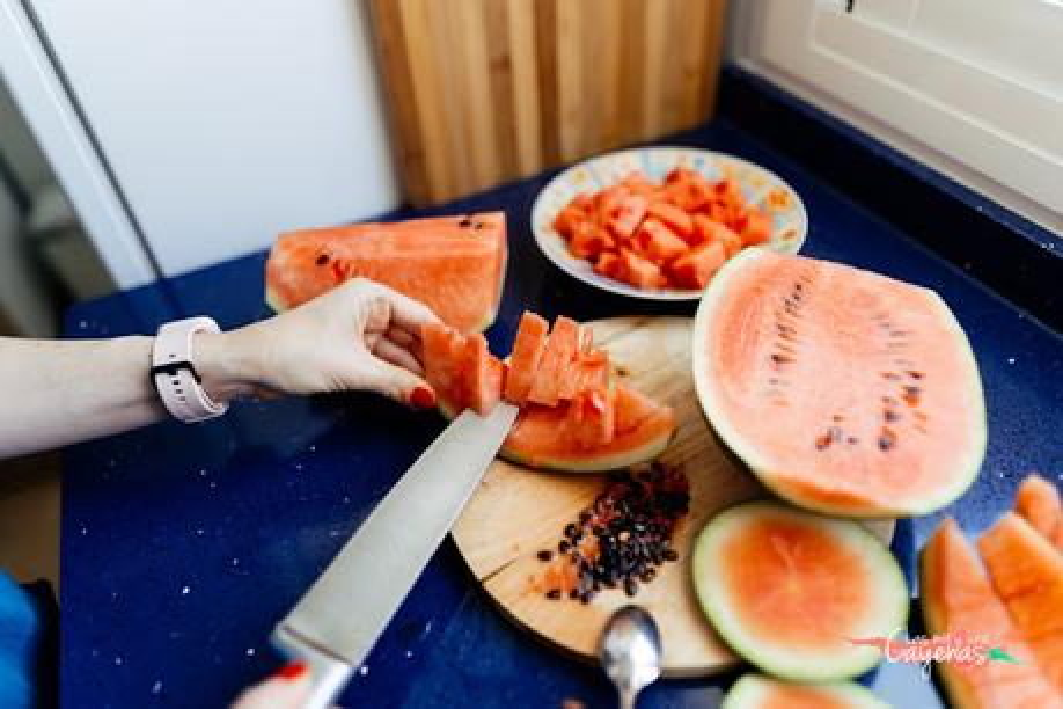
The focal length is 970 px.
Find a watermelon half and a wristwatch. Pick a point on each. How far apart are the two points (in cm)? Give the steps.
Watermelon half: pixel (839, 385), depth: about 59.5 cm
Wristwatch: pixel (181, 371), depth: about 64.7 cm
Gap in the image plane: about 42.0 cm
Depth gap = 64.7 - 59.5 = 5.2 cm
Total distance = sqrt(gap in the image plane^2 + depth gap^2) = sqrt(42.0^2 + 5.2^2) = 42.3 cm
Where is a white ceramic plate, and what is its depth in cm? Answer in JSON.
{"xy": [656, 172], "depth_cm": 87.2}
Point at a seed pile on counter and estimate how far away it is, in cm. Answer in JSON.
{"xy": [619, 536], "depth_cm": 59.5}
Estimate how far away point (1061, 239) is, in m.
0.70
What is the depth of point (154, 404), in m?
0.66
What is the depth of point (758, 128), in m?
0.95
